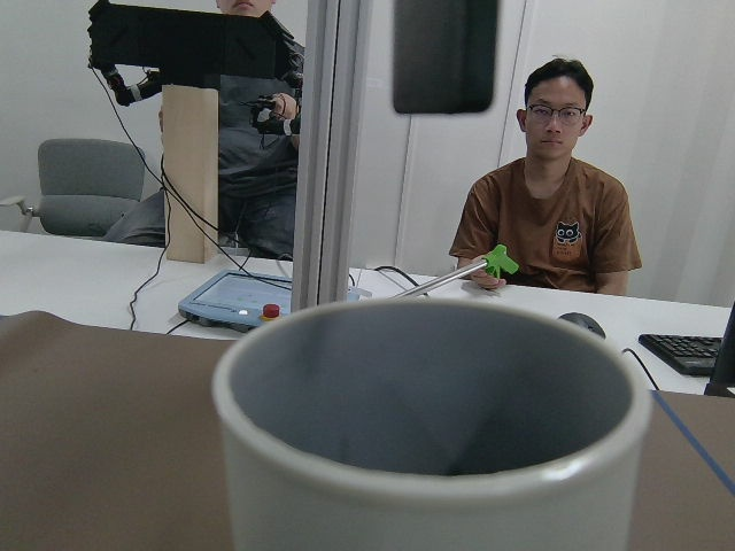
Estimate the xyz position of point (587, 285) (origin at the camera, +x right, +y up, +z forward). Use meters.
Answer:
(0.633, -0.033, 1.540)

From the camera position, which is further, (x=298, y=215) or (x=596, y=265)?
(x=596, y=265)

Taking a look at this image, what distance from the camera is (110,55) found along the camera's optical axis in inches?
45.10

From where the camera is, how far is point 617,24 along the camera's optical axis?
88.29 inches

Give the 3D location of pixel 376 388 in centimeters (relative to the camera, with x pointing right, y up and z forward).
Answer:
(0.2, -3.2, 14.7)

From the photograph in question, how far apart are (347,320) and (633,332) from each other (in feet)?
3.607

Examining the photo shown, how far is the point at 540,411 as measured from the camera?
5.24 inches

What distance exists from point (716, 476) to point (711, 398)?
171mm

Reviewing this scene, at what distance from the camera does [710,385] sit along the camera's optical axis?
29.19 inches

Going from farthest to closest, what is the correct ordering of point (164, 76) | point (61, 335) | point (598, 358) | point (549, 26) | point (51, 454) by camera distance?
1. point (549, 26)
2. point (164, 76)
3. point (61, 335)
4. point (51, 454)
5. point (598, 358)

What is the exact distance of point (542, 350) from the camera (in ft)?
0.429

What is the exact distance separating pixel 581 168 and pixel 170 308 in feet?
3.859

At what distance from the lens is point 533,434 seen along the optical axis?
0.135 m

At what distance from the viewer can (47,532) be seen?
356mm

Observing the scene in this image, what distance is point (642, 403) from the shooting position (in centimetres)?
10.6

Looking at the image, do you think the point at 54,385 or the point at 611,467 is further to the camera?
the point at 54,385

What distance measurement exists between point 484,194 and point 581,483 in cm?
156.5

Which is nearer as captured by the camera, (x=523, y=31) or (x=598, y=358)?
(x=598, y=358)

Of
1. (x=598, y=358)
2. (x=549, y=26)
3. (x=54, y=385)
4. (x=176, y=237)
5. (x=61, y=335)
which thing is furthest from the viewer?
(x=549, y=26)

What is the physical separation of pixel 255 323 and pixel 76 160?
1912 millimetres

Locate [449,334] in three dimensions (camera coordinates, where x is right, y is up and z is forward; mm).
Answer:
(22, -16, 143)

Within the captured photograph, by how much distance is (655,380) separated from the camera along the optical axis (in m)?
0.886

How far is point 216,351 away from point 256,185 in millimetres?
1027
